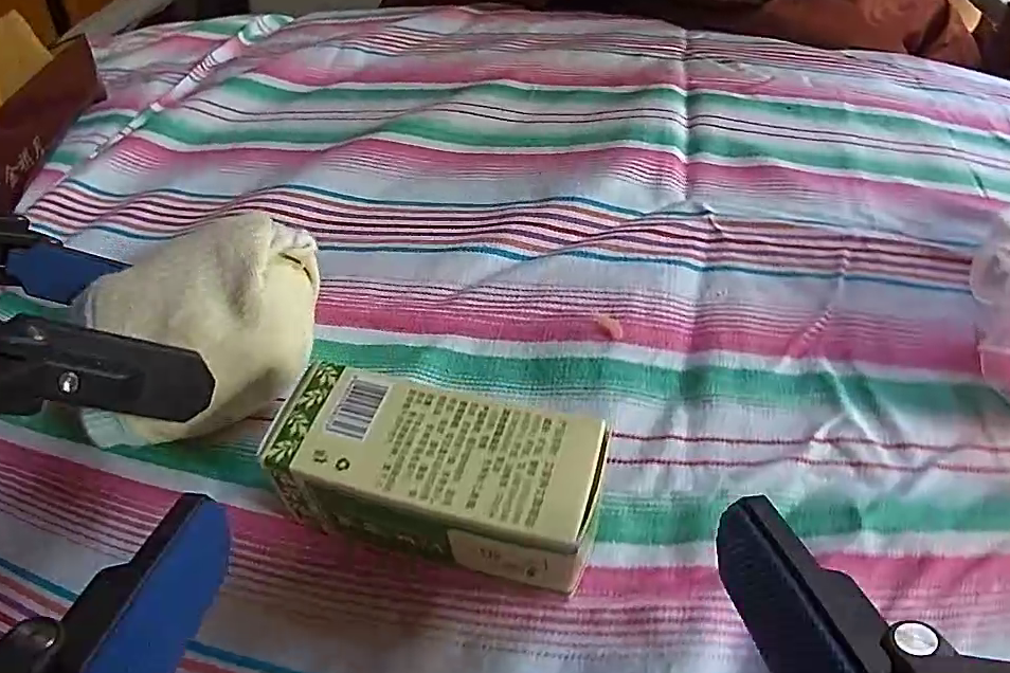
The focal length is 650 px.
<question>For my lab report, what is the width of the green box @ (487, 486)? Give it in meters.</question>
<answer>Best guess: 0.036 meters.</answer>
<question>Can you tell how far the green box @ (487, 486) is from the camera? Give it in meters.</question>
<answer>Looks like 0.124 meters.</answer>
